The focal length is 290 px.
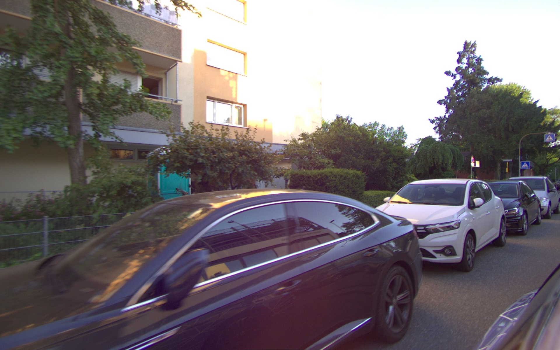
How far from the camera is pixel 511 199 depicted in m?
7.88

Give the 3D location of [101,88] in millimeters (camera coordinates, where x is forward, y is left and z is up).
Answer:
(6036, 3638, 1665)

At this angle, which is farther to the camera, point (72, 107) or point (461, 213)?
point (72, 107)

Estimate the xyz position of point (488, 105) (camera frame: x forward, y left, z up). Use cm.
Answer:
(3664, -2684, 810)

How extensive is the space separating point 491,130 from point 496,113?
11.9ft

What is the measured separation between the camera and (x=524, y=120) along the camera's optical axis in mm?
34335

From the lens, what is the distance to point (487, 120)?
120ft

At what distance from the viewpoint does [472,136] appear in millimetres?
36058

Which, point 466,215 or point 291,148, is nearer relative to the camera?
point 466,215

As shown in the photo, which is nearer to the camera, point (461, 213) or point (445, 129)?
point (461, 213)

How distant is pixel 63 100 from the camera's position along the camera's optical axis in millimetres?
6448

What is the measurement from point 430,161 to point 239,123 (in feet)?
93.0

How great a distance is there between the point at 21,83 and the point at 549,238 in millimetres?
12368

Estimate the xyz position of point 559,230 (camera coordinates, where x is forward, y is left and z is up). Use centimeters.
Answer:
(803, -785, -157)

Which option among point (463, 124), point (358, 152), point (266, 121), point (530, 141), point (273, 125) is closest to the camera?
point (358, 152)

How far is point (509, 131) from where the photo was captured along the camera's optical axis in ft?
116

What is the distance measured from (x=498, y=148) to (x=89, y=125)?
41801 millimetres

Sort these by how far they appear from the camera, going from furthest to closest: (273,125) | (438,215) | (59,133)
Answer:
(273,125) > (59,133) > (438,215)

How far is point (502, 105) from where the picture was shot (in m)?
34.6

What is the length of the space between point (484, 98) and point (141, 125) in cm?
4253

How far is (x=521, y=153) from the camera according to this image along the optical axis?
128 ft

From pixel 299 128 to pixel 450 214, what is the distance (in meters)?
15.5

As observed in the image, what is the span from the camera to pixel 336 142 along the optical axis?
1310 centimetres
